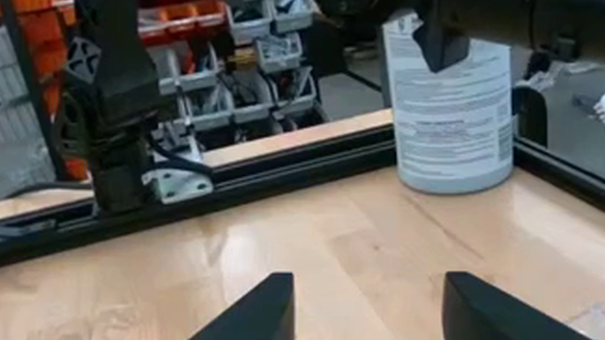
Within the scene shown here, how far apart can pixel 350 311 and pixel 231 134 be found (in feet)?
6.238

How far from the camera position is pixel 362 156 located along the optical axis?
0.614m

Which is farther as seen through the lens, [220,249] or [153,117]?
[153,117]

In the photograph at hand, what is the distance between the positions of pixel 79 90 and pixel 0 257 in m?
0.173

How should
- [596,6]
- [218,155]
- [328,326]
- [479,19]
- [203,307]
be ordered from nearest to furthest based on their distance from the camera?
[596,6] → [479,19] → [328,326] → [203,307] → [218,155]

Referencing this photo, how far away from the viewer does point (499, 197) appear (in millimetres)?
520

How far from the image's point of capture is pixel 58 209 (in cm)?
59.8

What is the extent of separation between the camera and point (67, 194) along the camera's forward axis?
653 mm

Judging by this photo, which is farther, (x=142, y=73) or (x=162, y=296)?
(x=142, y=73)

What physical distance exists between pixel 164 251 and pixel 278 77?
1823 mm

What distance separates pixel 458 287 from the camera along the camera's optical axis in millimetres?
97

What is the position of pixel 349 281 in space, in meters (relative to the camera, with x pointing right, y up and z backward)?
(0.034, -0.081, -0.433)

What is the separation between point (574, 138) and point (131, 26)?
2.672 meters

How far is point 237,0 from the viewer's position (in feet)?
6.871

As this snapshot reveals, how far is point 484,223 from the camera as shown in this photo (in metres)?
0.479

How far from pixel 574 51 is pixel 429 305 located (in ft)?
0.646

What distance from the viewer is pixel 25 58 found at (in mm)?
2372

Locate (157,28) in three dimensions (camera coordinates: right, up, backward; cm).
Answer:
(-49.8, 48.5, -208.8)

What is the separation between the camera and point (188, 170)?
610mm

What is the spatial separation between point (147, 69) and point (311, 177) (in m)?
0.189

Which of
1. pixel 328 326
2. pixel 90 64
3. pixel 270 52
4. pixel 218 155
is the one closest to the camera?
pixel 328 326

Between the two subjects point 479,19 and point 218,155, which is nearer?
point 479,19

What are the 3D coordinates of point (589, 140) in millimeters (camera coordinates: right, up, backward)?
(1317, 136, -2742)
